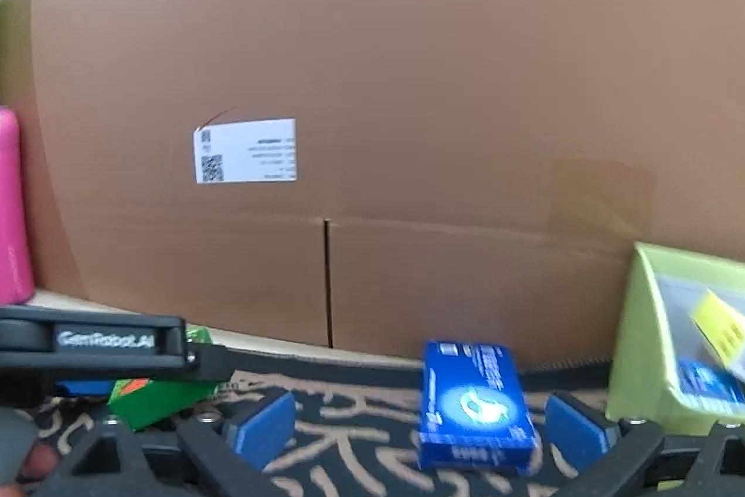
1. How much jaw opening does the blue carton at pixel x=474, y=412 require? Answer in inches.
2in or so.
